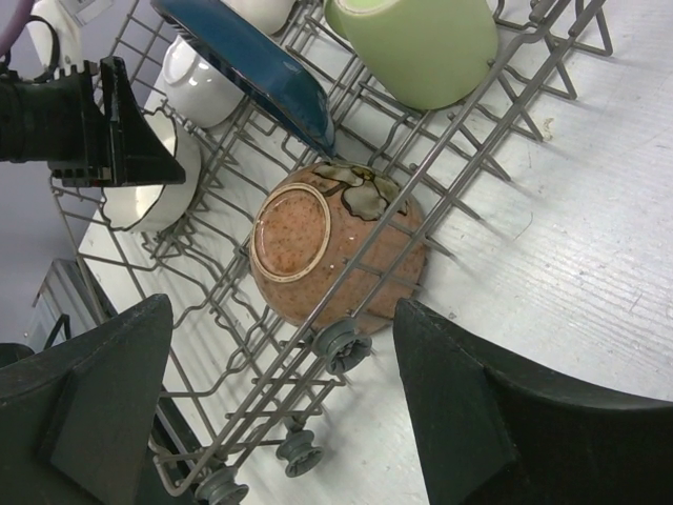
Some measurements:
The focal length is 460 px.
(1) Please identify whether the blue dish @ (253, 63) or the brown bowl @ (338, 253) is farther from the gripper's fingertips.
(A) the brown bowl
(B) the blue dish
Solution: (B)
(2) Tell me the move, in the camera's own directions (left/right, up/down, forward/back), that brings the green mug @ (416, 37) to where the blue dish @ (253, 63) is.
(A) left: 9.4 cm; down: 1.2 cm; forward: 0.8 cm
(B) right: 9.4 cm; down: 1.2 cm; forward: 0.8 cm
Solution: (A)
